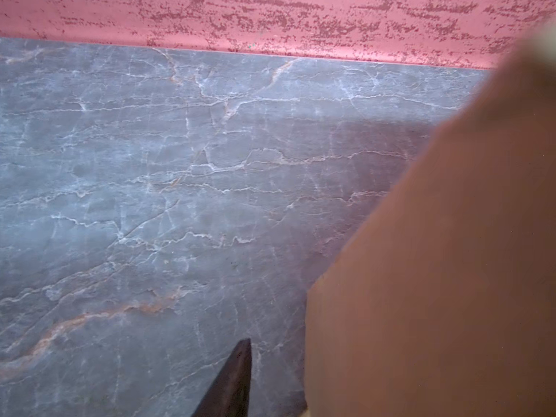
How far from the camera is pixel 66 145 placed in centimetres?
22.9

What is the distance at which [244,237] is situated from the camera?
0.182 meters

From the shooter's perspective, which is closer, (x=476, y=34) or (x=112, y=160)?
(x=112, y=160)

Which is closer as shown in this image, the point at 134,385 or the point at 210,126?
the point at 134,385

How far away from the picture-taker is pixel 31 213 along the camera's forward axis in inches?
7.84

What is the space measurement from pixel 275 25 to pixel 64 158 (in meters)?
0.242

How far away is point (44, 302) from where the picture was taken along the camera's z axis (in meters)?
0.169

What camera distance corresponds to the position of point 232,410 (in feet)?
0.225

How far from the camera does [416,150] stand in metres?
0.212

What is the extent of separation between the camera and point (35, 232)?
19.2cm

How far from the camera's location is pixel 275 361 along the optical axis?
0.146 meters

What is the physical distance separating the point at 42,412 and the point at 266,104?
0.251m

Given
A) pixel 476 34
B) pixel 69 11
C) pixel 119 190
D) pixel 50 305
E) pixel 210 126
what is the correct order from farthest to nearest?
pixel 69 11 > pixel 476 34 > pixel 210 126 > pixel 119 190 > pixel 50 305

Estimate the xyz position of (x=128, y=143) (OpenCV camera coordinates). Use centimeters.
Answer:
(-13.0, -5.4, 22.7)

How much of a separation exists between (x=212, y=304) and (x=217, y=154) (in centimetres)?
11.6

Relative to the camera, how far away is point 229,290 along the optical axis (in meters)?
0.166

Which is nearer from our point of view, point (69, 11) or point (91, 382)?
point (91, 382)

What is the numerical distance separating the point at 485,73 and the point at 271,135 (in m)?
0.249

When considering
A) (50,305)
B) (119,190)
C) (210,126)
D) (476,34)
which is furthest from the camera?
(476,34)

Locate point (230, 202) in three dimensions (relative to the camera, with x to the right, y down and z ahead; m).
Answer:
(-0.036, -0.004, 0.196)

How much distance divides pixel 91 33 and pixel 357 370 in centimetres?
42.8

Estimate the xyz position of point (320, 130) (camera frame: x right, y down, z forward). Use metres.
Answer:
(0.040, -0.068, 0.226)

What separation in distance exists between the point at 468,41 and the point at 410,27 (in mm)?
71
